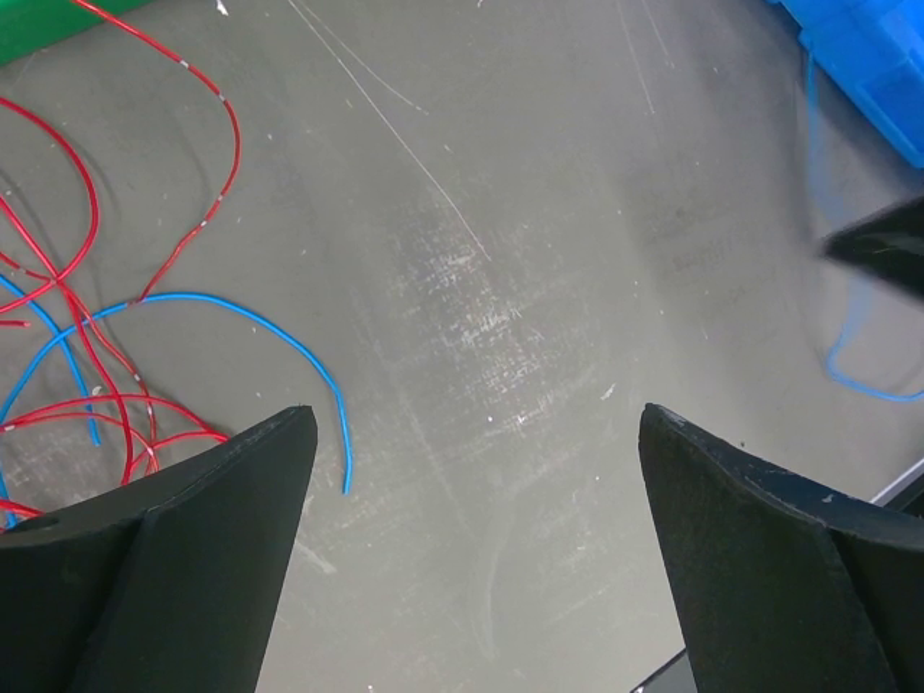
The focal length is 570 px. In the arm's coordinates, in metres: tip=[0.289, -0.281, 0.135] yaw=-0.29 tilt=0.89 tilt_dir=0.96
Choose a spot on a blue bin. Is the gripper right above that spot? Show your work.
Blue bin: at (864, 42)
Spot straight below the gripper: (384, 381)
Error right in the image ≈ 0.240 m
Error up in the image ≈ 0.170 m
Image right, in the arm's axes = (cos(yaw), sin(yaw)) = (cos(-0.29), sin(-0.29)) = (0.958, -0.286)
Image up, in the arm's axes = (-sin(yaw), cos(yaw)) = (0.286, 0.958)
Move = error right × image right + error up × image up = 0.240 × (0.958, -0.286) + 0.170 × (0.286, 0.958) = (0.279, 0.094) m
New position = tip + move = (0.289, -0.281) + (0.279, 0.094) = (0.568, -0.187) m
Distance to move = √(0.279² + 0.094²) = 0.294 m
Lined up (within 0.02 m)? 0.294 ≥ 0.02, so no
